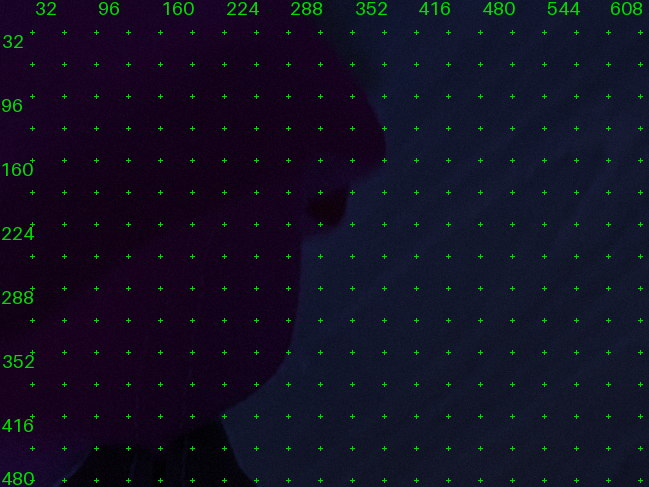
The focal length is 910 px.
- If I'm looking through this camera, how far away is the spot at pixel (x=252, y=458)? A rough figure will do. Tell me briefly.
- The camera is 9 in from the spot at pixel (x=252, y=458).
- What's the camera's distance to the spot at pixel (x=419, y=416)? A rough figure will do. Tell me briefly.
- 9 in.
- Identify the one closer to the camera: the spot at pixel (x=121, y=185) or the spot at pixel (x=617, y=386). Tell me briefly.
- The spot at pixel (x=121, y=185) sits closer.
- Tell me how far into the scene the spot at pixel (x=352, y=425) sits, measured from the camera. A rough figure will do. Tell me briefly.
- Its depth is about 9 in.
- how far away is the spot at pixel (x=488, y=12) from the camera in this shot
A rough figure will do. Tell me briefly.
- Roughly 7 in.
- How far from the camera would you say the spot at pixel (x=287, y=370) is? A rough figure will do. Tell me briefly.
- Around 9 in.
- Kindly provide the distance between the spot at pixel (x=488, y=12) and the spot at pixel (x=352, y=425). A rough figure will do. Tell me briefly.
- Approximately 4 in.
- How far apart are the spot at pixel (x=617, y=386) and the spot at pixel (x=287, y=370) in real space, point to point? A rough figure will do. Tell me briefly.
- Approximately 3 in.
